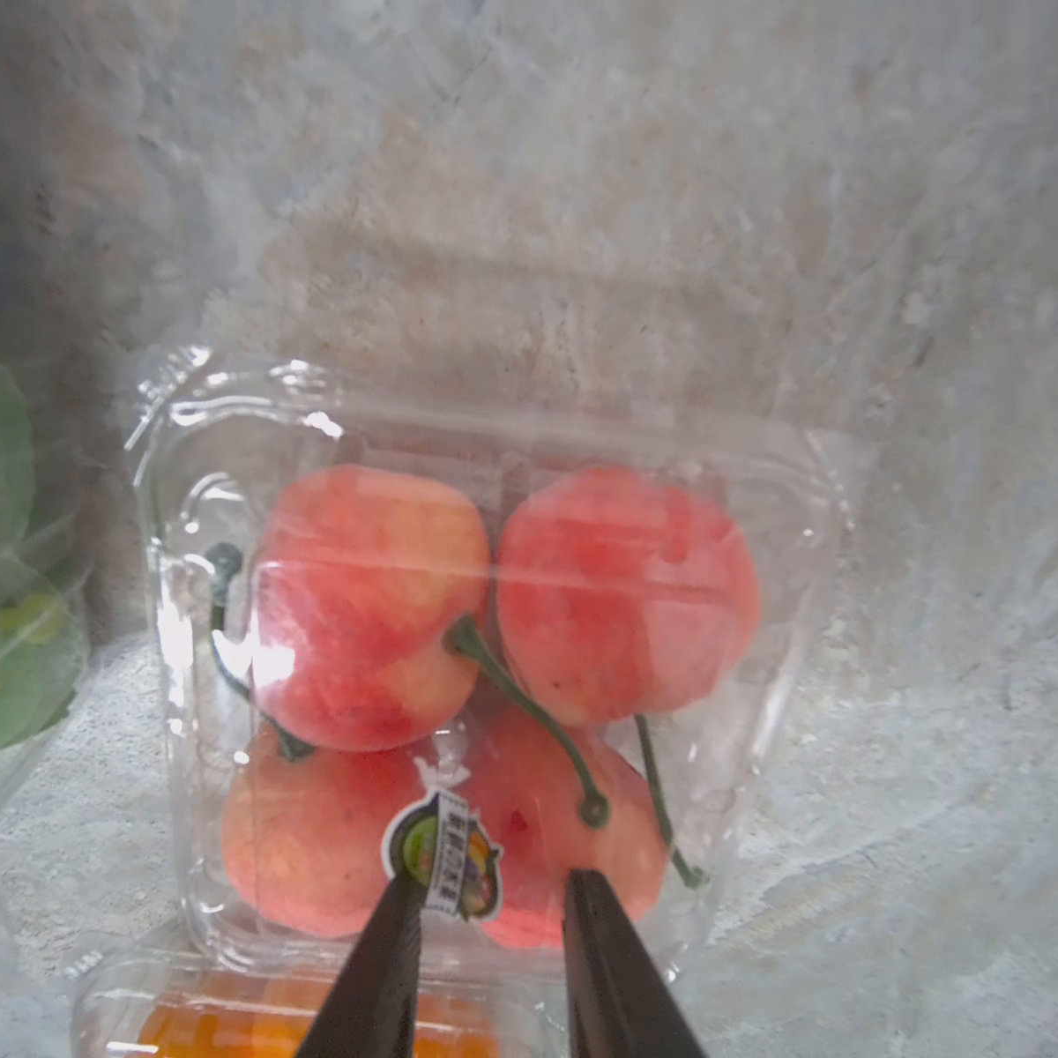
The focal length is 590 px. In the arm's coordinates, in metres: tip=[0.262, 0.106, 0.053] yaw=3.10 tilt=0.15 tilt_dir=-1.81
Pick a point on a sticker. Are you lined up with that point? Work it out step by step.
Sticker: pixel (445, 855)
Where the gripper would land: (494, 878)
Error right in the image ~ -0.008 m
Error up in the image ~ 0.005 m
Image right, in the arm's axes = (cos(yaw), sin(yaw)) = (cos(3.10), sin(3.10)) = (-0.999, 0.042)
Image up, in the arm's axes = (-sin(yaw), cos(yaw)) = (-0.042, -0.999)
Move = error right * image right + error up * image up = -0.008 * (-0.999, 0.042) + 0.005 * (-0.042, -0.999) = (0.008, -0.005) m
New position = tip + move = (0.262, 0.106) + (0.008, -0.005) = (0.270, 0.101) m
Distance to move = sqrt(0.008**2 + (-0.005)**2) = 0.009 m
Lined up (within 0.02 m)? 0.009 < 0.02, so yes
